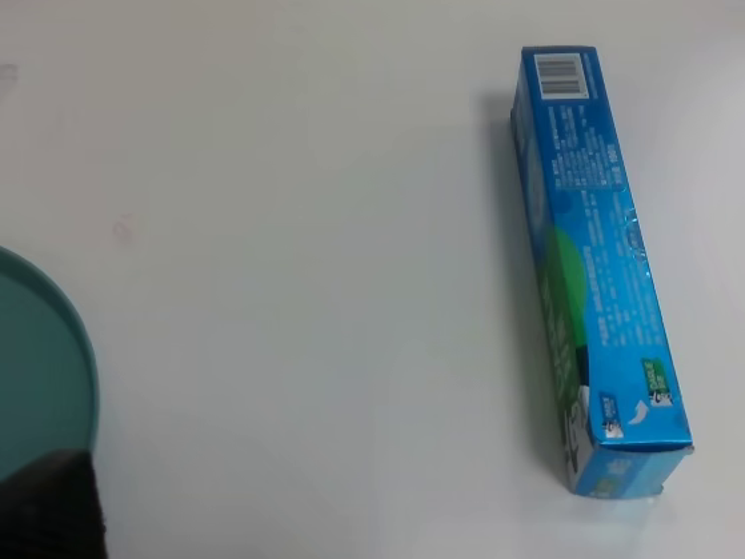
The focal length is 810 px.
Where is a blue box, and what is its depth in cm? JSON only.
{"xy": [593, 266], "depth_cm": 37.6}
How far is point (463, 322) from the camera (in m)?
0.421
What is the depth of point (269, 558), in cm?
35.1
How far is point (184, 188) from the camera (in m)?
0.454
